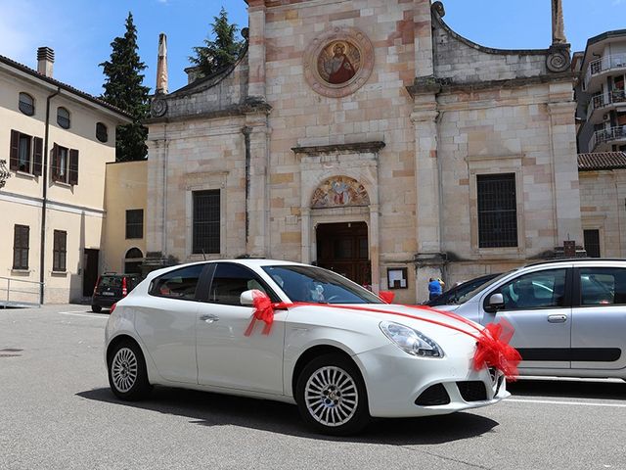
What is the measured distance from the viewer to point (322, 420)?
5.59 m

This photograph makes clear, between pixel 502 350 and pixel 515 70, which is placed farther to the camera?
pixel 515 70

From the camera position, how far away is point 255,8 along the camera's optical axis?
24.8 metres

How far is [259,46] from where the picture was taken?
24.6 metres

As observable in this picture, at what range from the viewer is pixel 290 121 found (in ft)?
79.2

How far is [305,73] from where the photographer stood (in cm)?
2416

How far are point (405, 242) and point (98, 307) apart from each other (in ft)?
40.9

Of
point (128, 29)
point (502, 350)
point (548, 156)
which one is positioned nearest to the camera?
point (502, 350)

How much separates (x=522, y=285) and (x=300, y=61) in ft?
58.1

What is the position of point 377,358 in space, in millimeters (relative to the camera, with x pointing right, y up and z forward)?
(553, -1068, 5379)

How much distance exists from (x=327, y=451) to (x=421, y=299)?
658 inches

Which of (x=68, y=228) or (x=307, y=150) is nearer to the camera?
(x=307, y=150)

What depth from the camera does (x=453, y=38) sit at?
22547 mm

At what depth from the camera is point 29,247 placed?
27312 mm

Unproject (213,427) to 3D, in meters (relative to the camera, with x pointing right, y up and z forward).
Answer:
(-0.95, -1.83, 5.95)

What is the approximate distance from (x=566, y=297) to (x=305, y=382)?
4.28 meters

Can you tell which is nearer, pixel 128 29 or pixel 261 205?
pixel 261 205

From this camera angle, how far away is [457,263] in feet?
71.5

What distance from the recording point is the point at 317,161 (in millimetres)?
23344

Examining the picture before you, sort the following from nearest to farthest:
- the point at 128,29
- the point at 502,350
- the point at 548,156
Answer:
the point at 502,350 < the point at 548,156 < the point at 128,29

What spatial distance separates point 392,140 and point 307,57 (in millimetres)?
4884

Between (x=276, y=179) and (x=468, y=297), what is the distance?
15.9 m

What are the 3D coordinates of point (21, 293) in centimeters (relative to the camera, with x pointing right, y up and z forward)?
(-1248, -249, 2662)
